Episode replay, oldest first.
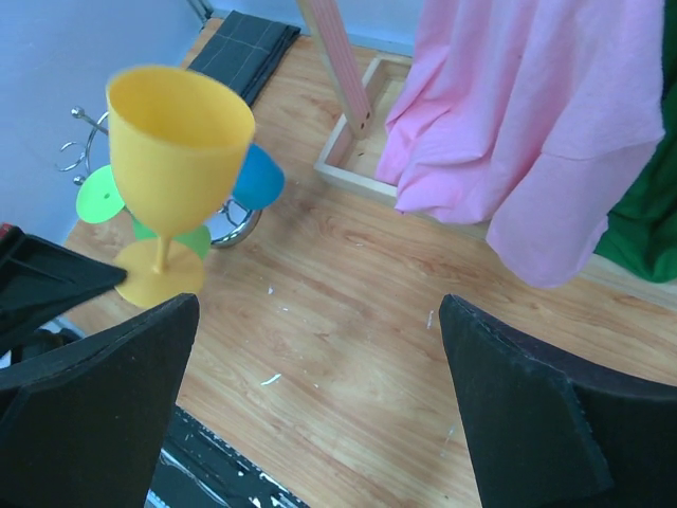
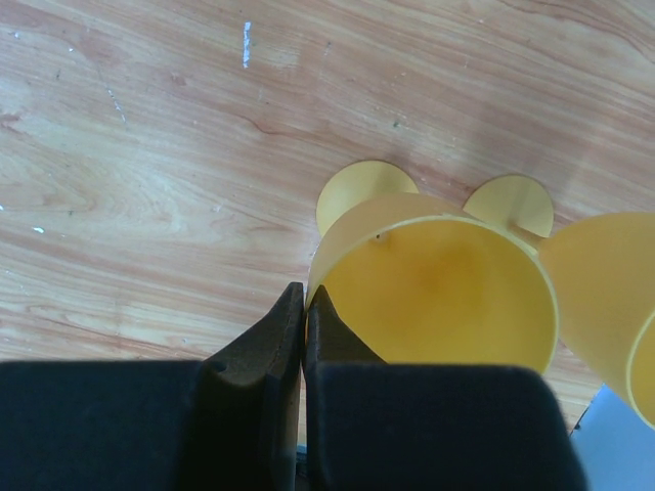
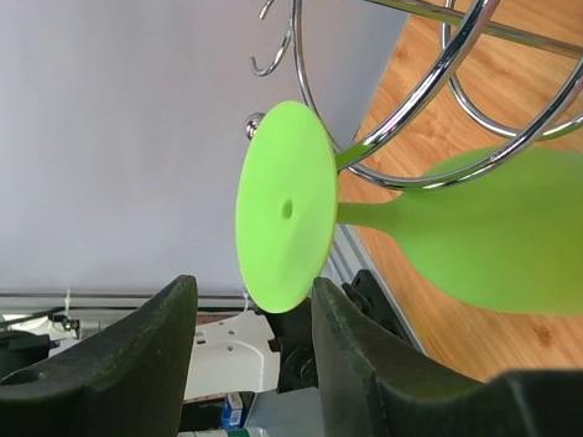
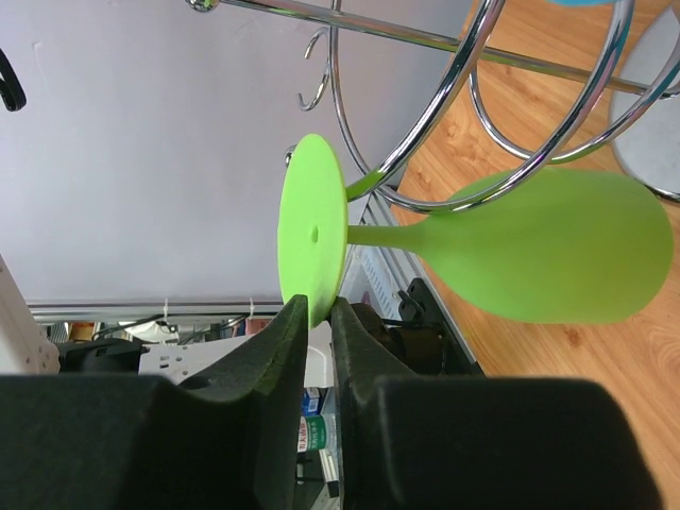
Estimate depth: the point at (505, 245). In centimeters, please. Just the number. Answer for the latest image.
17.0
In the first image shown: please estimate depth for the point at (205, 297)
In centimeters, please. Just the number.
69.4
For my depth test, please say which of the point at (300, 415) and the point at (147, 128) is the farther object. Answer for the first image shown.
point at (300, 415)
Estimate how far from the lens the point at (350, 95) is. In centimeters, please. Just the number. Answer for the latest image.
59.1
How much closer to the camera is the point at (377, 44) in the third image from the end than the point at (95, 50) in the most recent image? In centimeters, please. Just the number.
22.8
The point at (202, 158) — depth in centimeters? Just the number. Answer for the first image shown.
22.5
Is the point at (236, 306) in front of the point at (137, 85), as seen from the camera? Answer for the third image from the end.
no
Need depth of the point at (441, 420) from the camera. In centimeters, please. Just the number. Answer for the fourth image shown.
3.1
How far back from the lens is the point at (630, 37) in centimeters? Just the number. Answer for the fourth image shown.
30.6
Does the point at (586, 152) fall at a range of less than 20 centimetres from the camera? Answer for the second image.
no
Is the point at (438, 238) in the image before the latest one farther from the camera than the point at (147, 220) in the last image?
no
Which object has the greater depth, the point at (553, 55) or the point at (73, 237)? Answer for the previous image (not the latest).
point at (73, 237)
